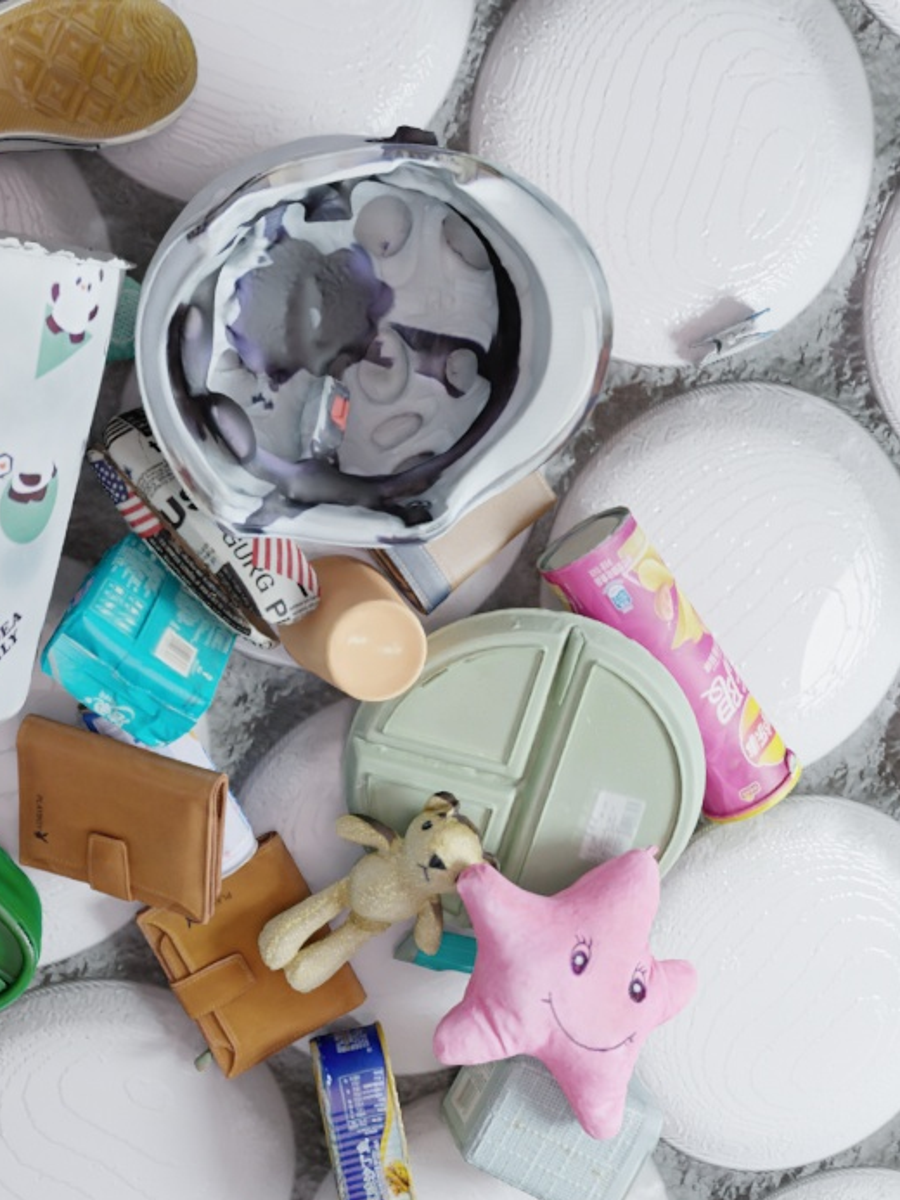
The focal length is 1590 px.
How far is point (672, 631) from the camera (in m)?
0.983
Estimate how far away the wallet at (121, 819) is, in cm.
95.0
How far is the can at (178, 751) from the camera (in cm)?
97.6
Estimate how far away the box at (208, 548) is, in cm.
92.7
